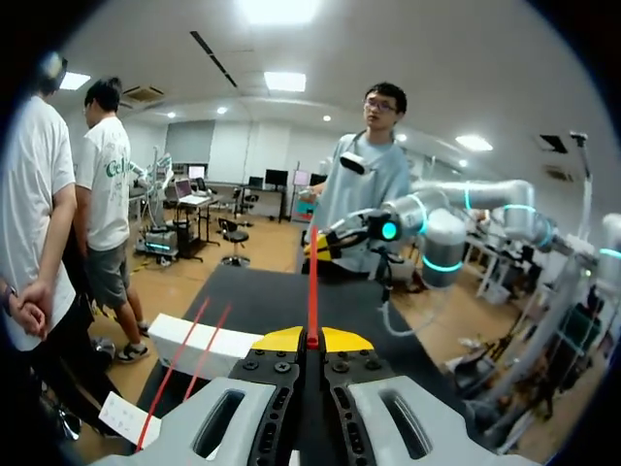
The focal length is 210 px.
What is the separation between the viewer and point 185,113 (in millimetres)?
3304

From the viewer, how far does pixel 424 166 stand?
4.400 m

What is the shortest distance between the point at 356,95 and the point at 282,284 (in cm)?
315.3

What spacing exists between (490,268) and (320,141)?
4.291 meters

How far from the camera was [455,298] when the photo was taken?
7.838 ft

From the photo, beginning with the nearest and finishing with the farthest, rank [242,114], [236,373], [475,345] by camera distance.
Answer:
[236,373] < [475,345] < [242,114]

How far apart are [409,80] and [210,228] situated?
3.891 meters

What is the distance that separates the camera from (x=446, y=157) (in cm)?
419.4

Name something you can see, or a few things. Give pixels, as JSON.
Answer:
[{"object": "tape", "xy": [312, 282]}]

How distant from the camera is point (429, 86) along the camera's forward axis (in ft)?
5.595

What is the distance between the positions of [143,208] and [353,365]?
4369mm

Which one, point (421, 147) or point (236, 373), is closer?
point (236, 373)

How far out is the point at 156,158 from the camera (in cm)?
202.3

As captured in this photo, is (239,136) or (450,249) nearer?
(450,249)

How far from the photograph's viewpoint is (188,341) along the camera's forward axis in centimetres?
27.6

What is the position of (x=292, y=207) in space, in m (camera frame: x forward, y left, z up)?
(4.679, 0.519, 0.744)

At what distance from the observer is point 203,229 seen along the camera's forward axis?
3.272 m

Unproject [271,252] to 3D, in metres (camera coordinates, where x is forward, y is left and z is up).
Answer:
(2.895, 0.628, -0.190)
